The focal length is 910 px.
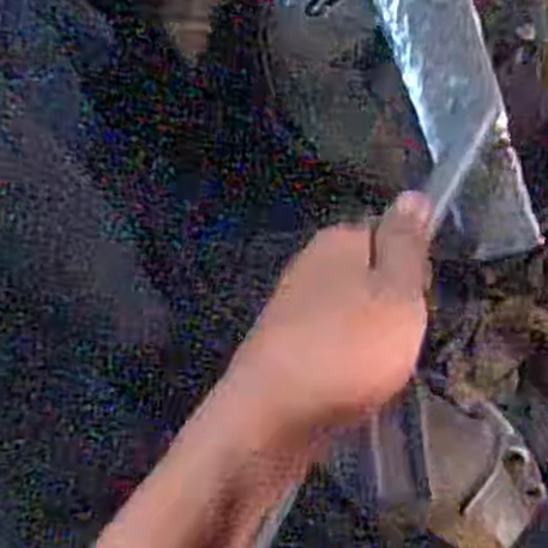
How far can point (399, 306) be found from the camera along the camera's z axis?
350mm

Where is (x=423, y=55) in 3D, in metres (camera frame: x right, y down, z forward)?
(0.072, -0.104, 0.427)

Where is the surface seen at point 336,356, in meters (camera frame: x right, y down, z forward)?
(0.023, 0.030, 0.333)

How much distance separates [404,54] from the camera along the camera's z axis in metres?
0.429

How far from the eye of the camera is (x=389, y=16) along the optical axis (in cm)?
42.9

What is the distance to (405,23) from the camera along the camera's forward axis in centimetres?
42.8

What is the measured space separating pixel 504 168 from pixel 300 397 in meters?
0.169

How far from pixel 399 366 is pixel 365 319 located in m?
0.022

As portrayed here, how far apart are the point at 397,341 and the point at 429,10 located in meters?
0.174

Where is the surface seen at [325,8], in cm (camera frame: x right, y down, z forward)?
(3.4, -17.3, 59.3)

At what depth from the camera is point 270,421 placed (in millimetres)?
317

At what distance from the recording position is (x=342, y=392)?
33.1 cm

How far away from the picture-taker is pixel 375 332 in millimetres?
343

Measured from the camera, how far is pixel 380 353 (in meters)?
0.341

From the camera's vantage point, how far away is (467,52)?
1.397 feet
